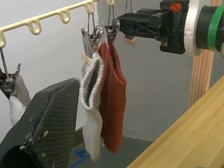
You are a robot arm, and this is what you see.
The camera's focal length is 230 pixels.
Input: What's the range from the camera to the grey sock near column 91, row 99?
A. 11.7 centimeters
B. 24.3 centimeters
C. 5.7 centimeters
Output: B
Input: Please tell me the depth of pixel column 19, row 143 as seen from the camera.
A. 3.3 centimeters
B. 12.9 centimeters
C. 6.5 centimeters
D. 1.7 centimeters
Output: C
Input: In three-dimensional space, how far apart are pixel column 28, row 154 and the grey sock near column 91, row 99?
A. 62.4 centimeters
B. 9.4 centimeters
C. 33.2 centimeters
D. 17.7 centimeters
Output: D
